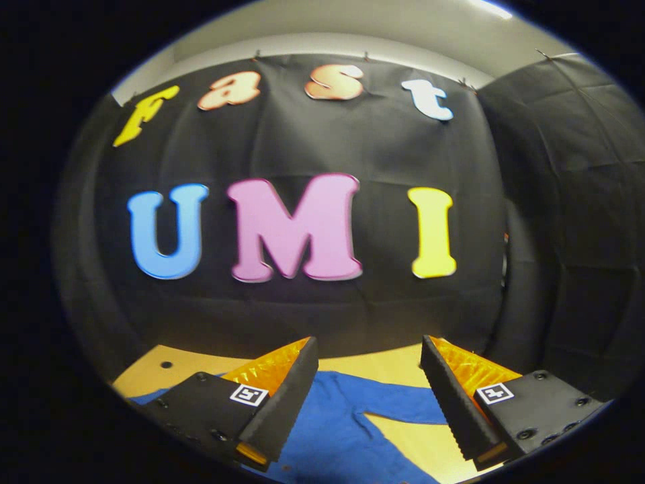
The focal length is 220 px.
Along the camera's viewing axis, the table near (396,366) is 20.3in out.
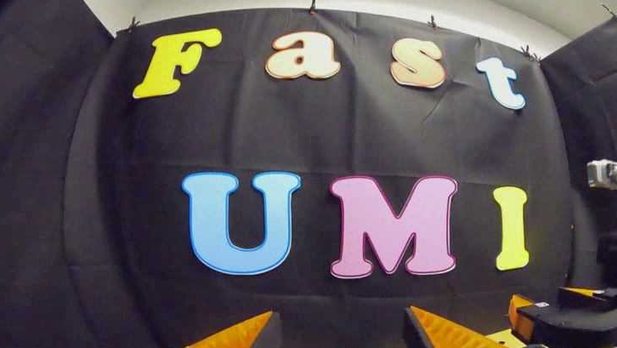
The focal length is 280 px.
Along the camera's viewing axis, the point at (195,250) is 25.0in out.
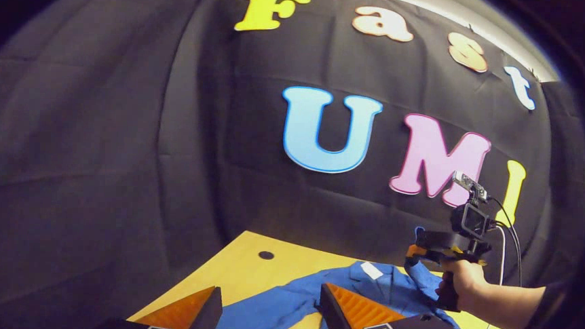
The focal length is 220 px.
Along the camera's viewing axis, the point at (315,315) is 14.5in out.
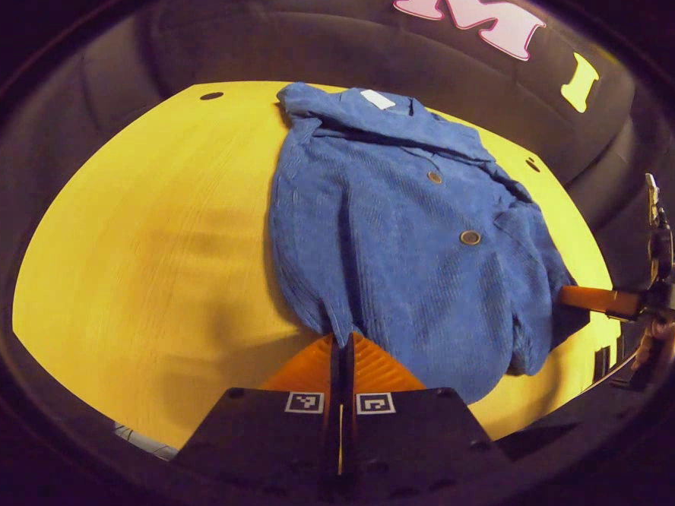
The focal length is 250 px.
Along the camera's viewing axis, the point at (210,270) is 7.1in out.
